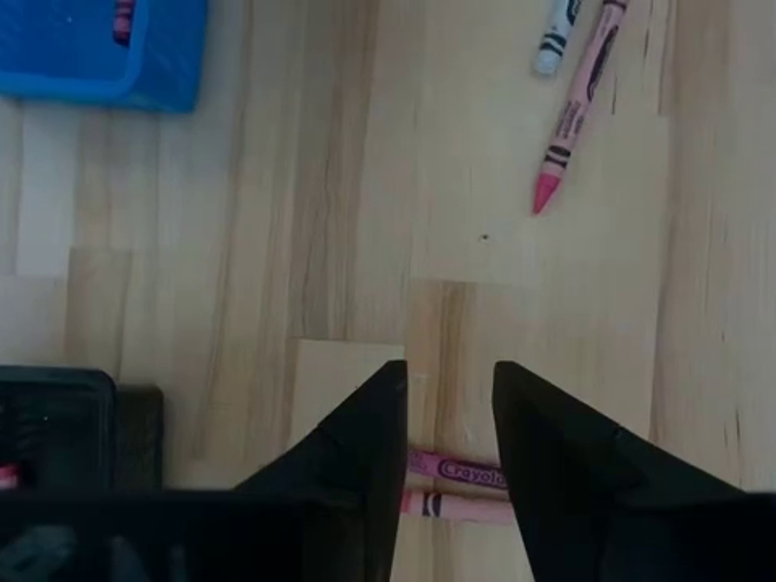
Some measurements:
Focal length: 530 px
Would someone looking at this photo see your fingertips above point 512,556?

yes

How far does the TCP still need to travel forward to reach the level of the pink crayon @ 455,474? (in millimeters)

62 mm

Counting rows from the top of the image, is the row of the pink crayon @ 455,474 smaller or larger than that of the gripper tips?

larger

